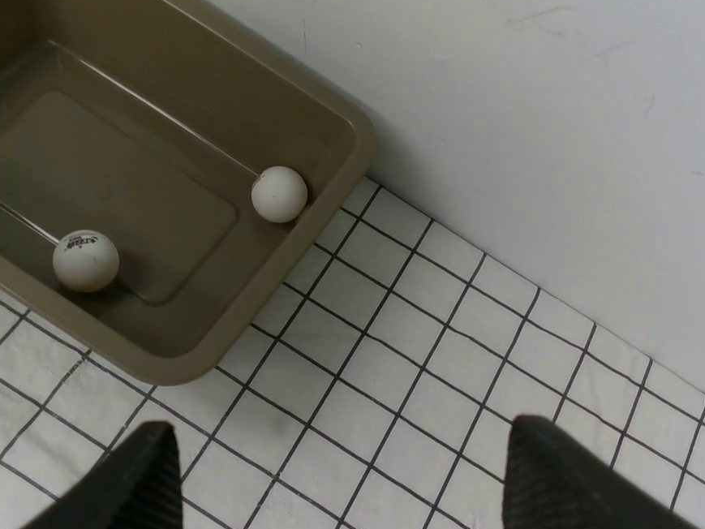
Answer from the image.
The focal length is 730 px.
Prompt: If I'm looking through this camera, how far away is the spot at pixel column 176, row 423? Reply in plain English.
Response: About 46 cm.

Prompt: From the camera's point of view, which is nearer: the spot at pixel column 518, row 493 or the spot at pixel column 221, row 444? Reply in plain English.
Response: The spot at pixel column 518, row 493 is closer to the camera.

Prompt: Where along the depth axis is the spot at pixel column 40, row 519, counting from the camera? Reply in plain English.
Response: Close to 8 cm.

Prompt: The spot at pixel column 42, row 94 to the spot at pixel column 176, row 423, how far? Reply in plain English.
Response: That's roughly 27 cm.

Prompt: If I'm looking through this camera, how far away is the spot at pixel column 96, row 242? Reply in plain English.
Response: It's about 46 cm away.

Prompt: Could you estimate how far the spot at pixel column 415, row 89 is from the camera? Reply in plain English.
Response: Looks like 49 cm.

